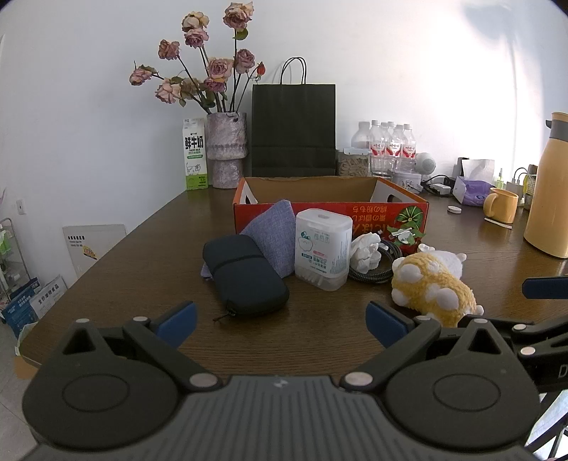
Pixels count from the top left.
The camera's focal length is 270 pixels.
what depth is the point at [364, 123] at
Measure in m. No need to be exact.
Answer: 0.83
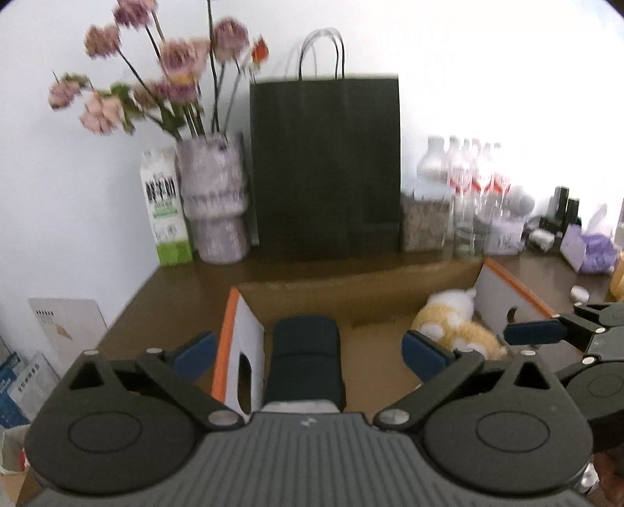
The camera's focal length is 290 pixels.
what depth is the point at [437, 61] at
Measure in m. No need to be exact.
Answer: 0.47
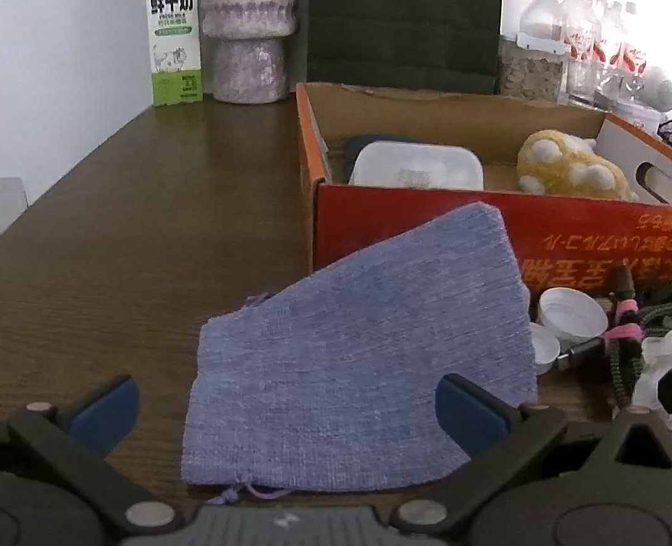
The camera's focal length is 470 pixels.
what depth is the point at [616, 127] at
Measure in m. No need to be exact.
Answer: 0.40
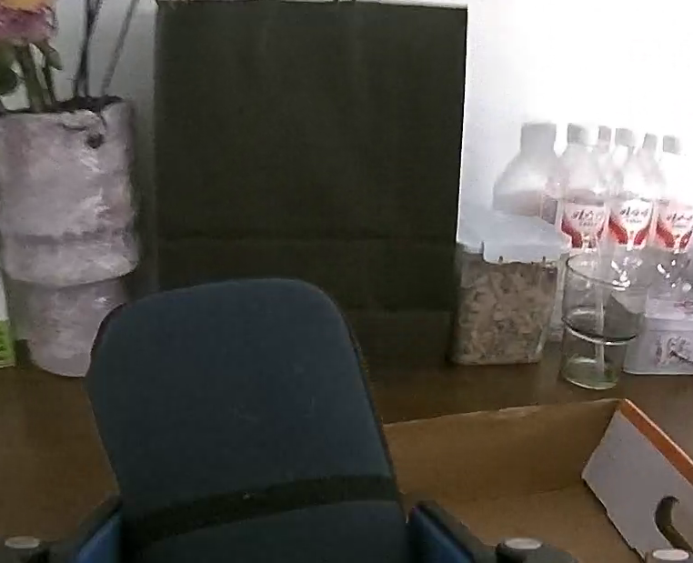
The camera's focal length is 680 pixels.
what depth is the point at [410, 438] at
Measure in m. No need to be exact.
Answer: 0.41
